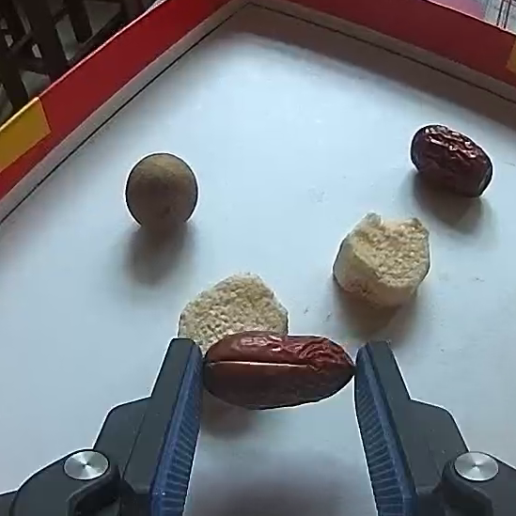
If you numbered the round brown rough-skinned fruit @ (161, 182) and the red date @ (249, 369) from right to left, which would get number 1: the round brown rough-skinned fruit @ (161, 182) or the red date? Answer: The red date.
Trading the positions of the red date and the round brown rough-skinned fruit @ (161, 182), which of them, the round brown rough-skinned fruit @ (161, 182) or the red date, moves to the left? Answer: The red date.
